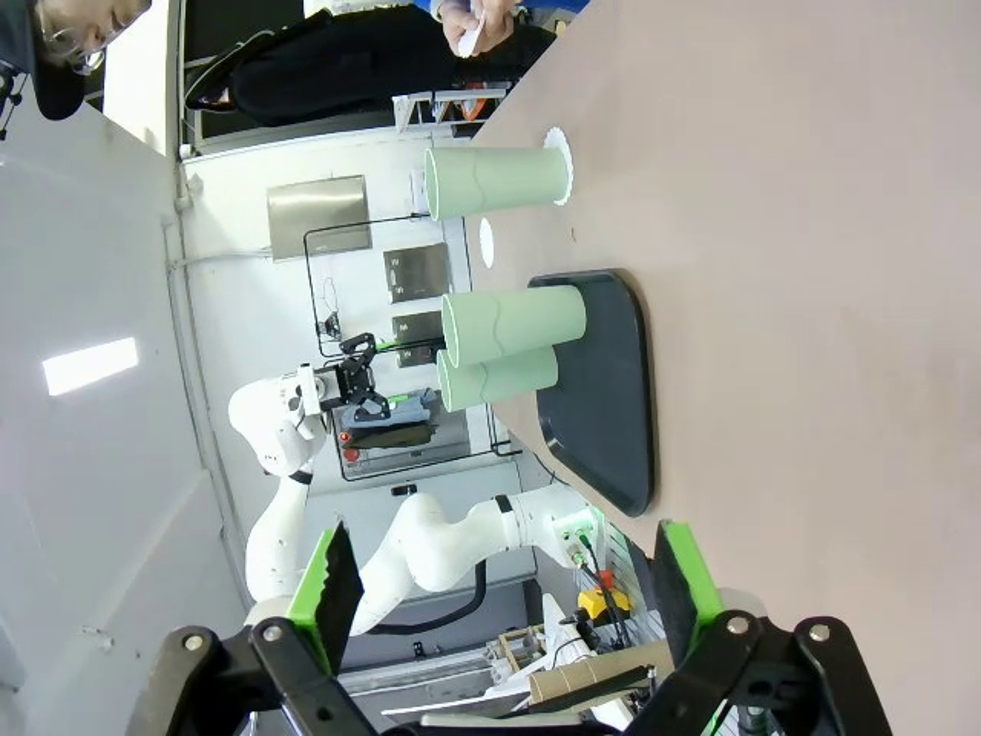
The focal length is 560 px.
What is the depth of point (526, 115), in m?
0.711
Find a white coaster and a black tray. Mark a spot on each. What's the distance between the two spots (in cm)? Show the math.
White coaster: at (557, 138), depth ≈ 62.1 cm
Black tray: at (593, 414), depth ≈ 66.2 cm
Gap across the image ≈ 33.4 cm
Depth gap = 66.2 - 62.1 = 4.1 cm
Total distance = √(gap across the image² + depth gap²) = √(33.4² + 4.1²) = 33.7 cm
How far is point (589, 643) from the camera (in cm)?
110.4
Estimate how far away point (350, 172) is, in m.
4.053
